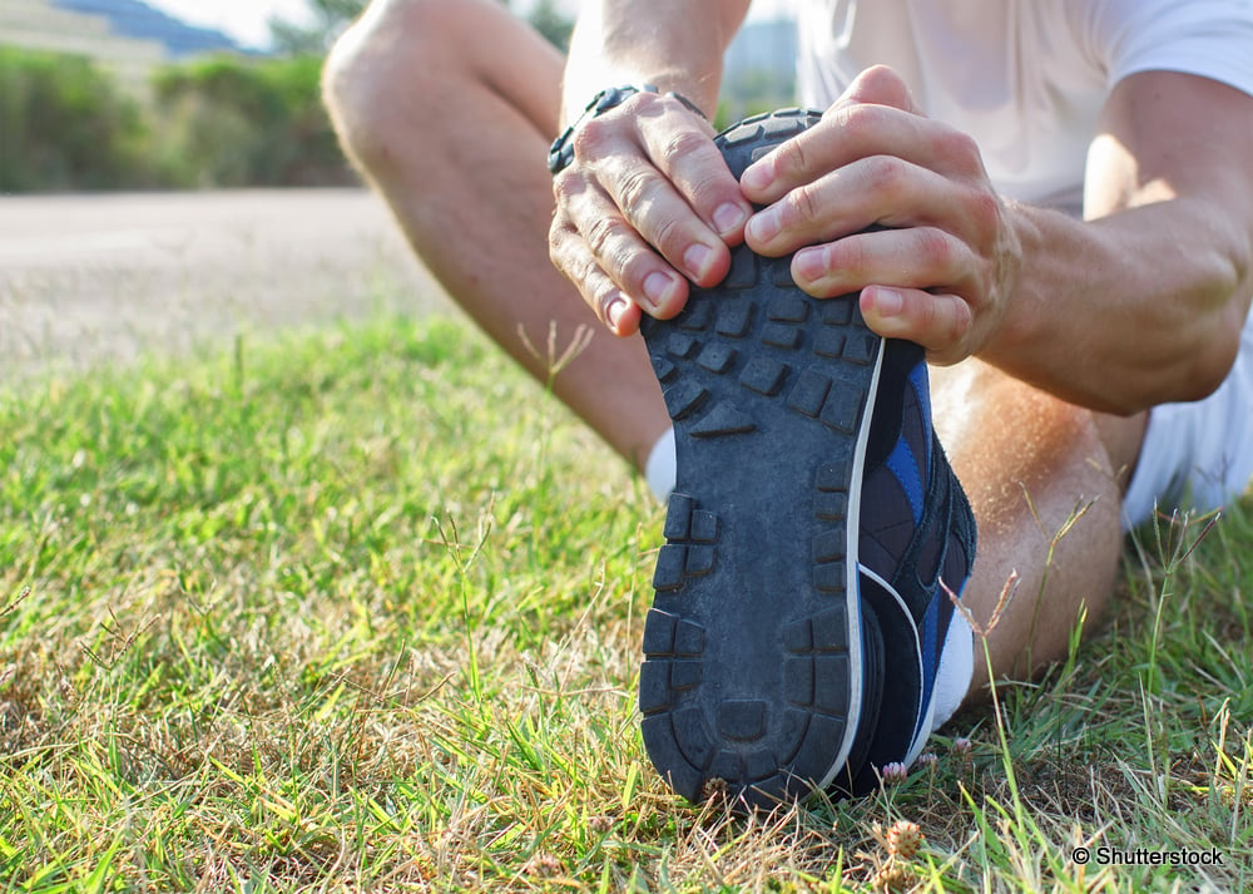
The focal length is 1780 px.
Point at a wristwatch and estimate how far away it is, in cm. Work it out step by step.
Location: (595, 112)
Endpoints: (549, 149), (672, 90)
Apparent size = sqrt((672 - 549)^2 + (149 - 90)^2) = 136 px
Real size ≈ 6.6 cm
Depth = focal length * real size / apparent size = 1780 * 6.6 / 136 = 86.4 cm
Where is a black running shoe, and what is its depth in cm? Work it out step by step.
Location: (795, 536)
Endpoints: (790, 109), (800, 796)
Apparent size = sqrt((800 - 790)^2 + (796 - 109)^2) = 687 px
Real size ≈ 28.8 cm
Depth = focal length * real size / apparent size = 1780 * 28.8 / 687 = 74.6 cm
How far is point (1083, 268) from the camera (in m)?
0.840
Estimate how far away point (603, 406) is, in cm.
115.2
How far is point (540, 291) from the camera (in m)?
1.189
